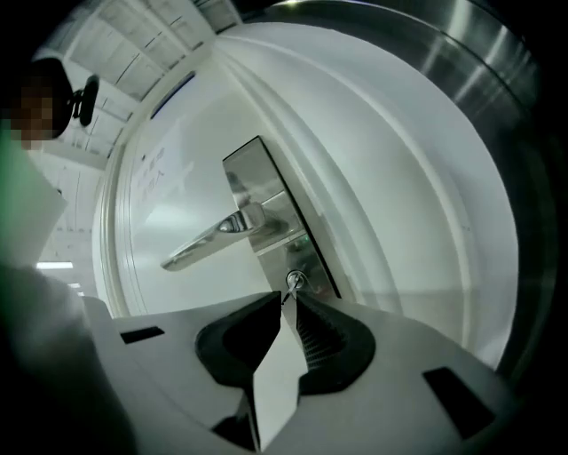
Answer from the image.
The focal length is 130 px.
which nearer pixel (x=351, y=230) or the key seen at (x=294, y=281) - pixel (x=351, y=230)
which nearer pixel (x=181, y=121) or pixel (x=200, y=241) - pixel (x=200, y=241)
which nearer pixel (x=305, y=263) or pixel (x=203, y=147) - pixel (x=305, y=263)
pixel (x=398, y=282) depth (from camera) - 9.3 cm
